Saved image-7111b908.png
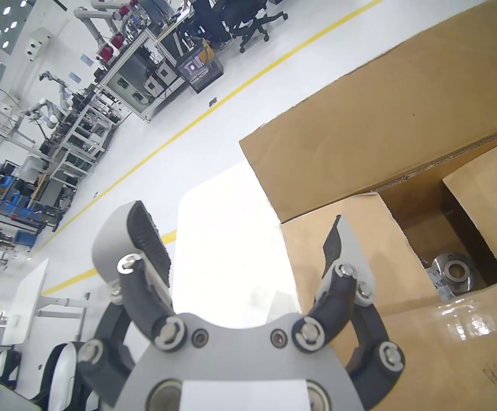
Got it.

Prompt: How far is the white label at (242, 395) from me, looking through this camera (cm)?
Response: Around 4.7 cm.

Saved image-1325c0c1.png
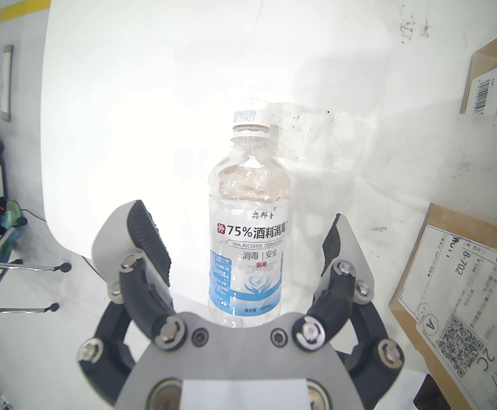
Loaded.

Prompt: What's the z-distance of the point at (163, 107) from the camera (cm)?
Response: About 18.9 cm.

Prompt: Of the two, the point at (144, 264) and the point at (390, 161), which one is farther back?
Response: Looks like the point at (390, 161).

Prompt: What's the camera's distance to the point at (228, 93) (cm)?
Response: Around 17.1 cm.

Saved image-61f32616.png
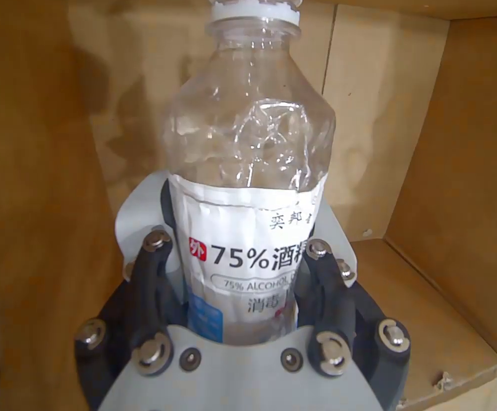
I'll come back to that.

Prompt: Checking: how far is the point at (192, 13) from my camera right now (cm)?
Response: Roughly 14.5 cm.

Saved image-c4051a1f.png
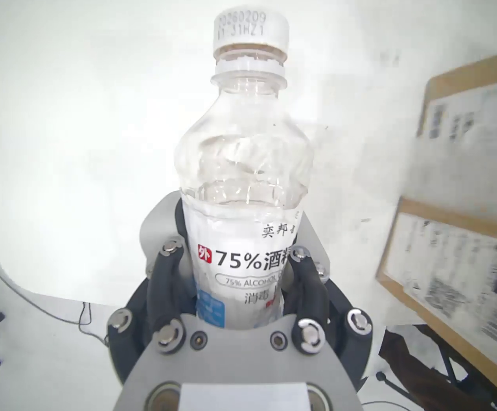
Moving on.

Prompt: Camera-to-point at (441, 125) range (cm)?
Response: 17.2 cm or so.

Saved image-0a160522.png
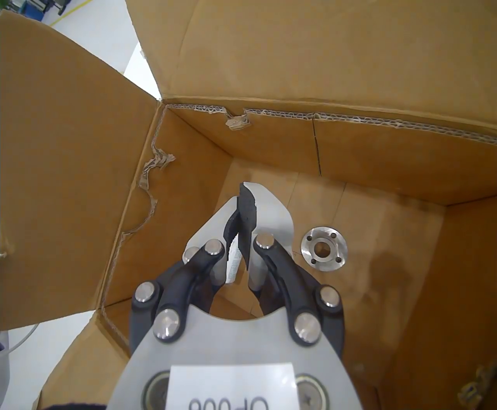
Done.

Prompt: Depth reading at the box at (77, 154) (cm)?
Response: Its depth is about 14.4 cm.

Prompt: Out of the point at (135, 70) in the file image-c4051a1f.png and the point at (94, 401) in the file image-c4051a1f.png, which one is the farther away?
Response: My answer is the point at (94, 401) in the file image-c4051a1f.png.

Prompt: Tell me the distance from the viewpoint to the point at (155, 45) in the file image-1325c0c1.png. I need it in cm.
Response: About 17.7 cm.

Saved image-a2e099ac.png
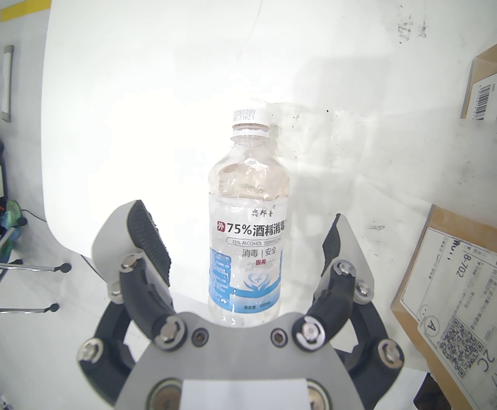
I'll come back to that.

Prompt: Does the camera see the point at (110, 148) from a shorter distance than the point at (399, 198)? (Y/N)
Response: N

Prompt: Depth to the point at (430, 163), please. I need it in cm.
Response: Approximately 14.4 cm.

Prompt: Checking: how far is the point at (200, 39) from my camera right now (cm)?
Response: Around 16.6 cm.

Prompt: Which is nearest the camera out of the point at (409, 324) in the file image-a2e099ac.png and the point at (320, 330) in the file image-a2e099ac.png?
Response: I'd say the point at (320, 330) in the file image-a2e099ac.png.

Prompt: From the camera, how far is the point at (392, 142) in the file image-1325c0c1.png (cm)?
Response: Roughly 14.9 cm from the viewpoint.

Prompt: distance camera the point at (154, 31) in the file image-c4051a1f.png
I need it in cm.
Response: Maybe 15.6 cm.

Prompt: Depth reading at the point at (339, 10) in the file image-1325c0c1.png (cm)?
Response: 13.6 cm, roughly.

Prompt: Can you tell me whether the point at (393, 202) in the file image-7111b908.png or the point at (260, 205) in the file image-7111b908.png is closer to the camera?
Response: The point at (393, 202) in the file image-7111b908.png is the nearer one.

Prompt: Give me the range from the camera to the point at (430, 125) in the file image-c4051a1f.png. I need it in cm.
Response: Close to 18.3 cm.

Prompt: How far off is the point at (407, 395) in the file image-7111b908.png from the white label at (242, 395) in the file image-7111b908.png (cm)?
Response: 18.1 cm or so.

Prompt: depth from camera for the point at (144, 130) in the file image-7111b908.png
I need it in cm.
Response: Around 310.4 cm.

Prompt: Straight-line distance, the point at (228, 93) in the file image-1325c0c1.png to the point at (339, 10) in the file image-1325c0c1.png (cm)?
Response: Around 11.3 cm, point to point.

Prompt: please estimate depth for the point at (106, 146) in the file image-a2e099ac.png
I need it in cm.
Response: 21.5 cm from the camera.

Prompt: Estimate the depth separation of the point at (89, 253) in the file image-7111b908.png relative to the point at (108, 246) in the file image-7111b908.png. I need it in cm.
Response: Roughly 228.6 cm.

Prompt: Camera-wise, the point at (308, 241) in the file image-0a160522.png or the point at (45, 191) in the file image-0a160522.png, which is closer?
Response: The closer one is the point at (45, 191) in the file image-0a160522.png.

